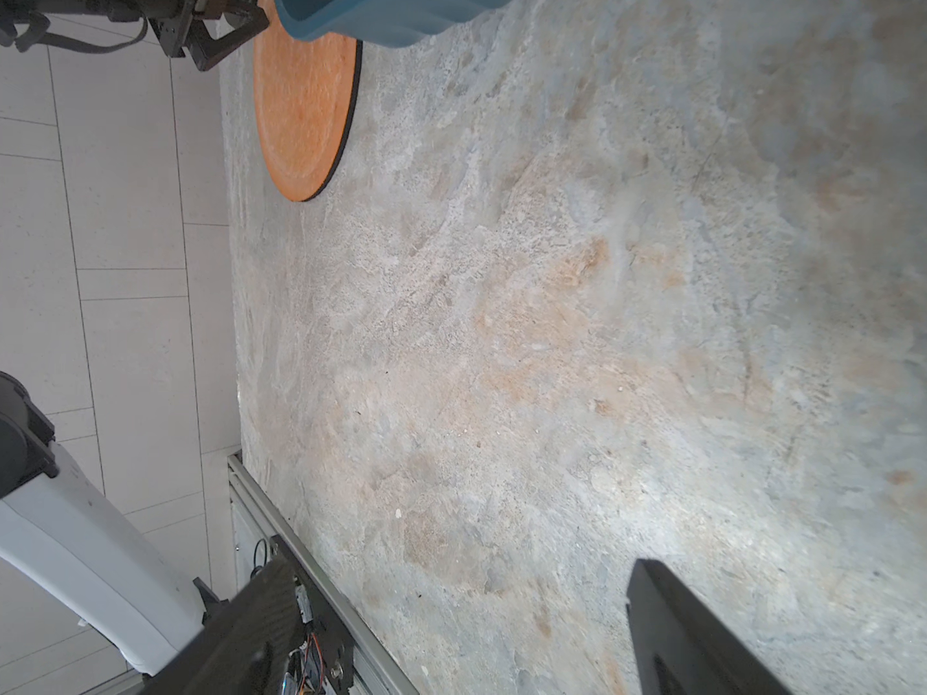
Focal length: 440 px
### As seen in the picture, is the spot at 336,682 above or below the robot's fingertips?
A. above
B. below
B

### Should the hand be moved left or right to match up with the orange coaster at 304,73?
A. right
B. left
B

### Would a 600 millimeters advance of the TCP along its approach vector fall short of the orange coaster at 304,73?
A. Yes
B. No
B

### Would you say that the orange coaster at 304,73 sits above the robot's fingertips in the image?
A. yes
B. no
A

